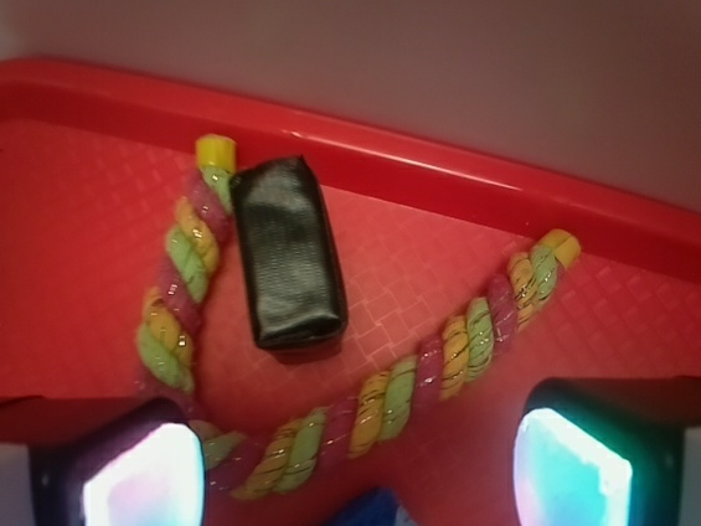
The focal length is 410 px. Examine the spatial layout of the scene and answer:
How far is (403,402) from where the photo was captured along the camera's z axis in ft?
0.456

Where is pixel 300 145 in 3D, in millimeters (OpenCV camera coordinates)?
(-20, -47, 164)

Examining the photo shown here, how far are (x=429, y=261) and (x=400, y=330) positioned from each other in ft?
0.103

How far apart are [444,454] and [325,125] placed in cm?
13.3

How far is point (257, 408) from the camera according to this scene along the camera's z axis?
0.484 ft

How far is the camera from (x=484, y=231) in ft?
0.567

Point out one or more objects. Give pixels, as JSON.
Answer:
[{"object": "twisted rope toy", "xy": [372, 412]}]

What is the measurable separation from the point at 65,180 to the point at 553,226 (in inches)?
8.21

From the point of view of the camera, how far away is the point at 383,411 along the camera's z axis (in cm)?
13.8

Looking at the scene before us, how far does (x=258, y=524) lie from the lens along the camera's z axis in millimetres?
133

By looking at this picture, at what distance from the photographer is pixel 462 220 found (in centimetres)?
17.4

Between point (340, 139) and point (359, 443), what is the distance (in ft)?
0.371

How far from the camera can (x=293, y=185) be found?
5.69 inches

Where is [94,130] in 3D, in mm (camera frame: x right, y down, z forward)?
(-115, -60, 177)

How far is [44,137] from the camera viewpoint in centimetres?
17.5
